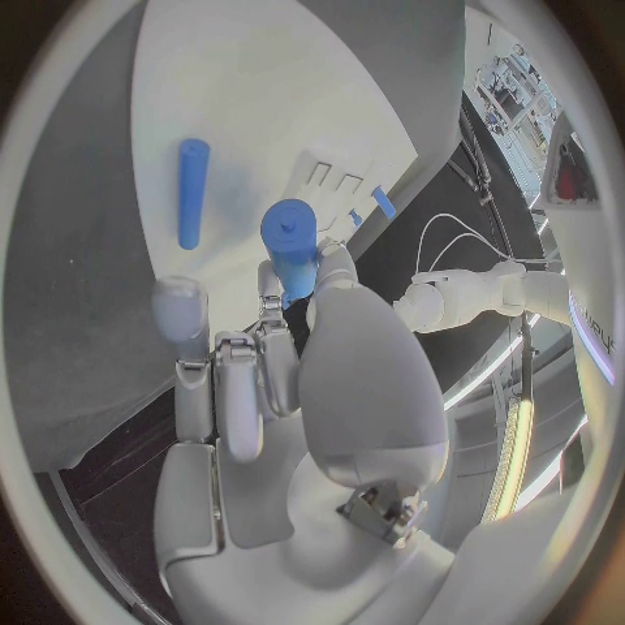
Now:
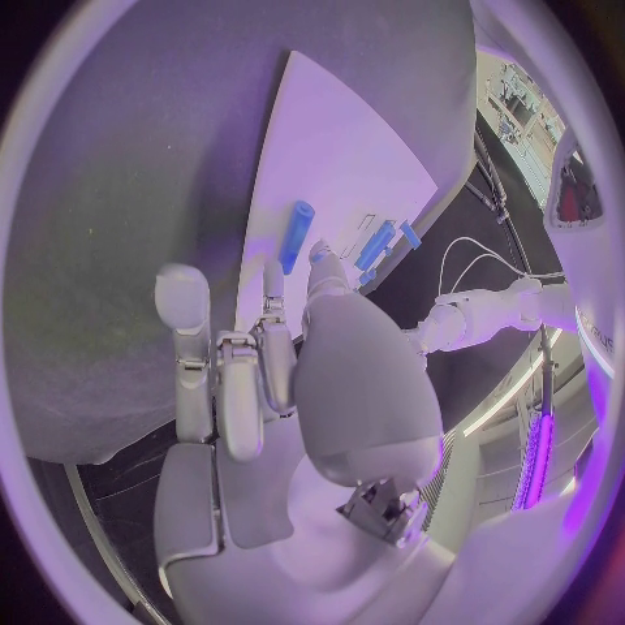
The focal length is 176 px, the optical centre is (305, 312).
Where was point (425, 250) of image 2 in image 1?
[402, 225]
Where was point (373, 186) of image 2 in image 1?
[328, 131]
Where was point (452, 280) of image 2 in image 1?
[431, 258]
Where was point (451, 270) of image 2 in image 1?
[430, 247]
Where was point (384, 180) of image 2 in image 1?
[345, 125]
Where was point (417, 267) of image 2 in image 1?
[394, 243]
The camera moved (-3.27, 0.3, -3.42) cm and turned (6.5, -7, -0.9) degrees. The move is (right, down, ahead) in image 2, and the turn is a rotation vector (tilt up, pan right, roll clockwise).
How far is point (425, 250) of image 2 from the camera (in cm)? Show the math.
Match in image 1: (402, 225)
Lens distortion: too large to triangulate
Estimated depth ~ 69.3 cm
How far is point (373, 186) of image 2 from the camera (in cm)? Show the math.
Match in image 1: (328, 131)
Lens distortion: too large to triangulate
Estimated depth ~ 14.3 cm
